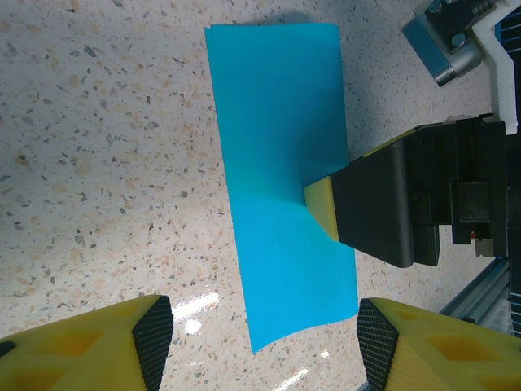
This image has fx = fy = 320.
Compute the x-y correction (tool frame, no approach) needed to point the gripper at the teal-blue paper sheet at (278, 83). Answer in centimetres. Round it.
1 right, then 5 up
In the approach direction, what's the distance between the fingertips and the teal-blue paper sheet at (278, 83) in centimetres? Round it.
13
